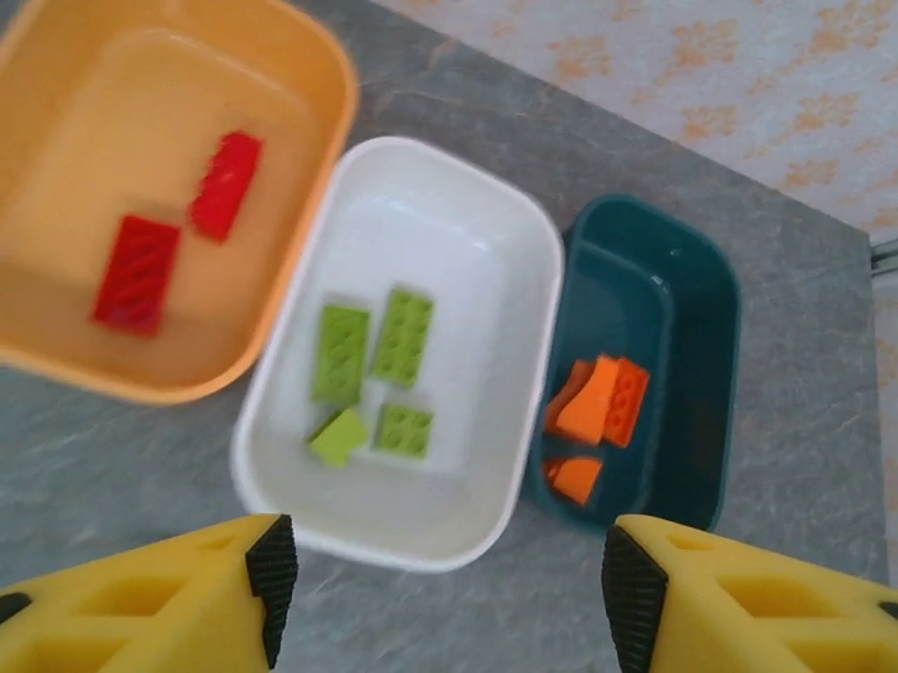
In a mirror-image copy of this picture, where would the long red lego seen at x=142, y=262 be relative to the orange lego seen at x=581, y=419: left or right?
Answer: right
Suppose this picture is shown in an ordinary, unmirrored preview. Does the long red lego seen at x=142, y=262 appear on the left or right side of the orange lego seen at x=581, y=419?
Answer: left
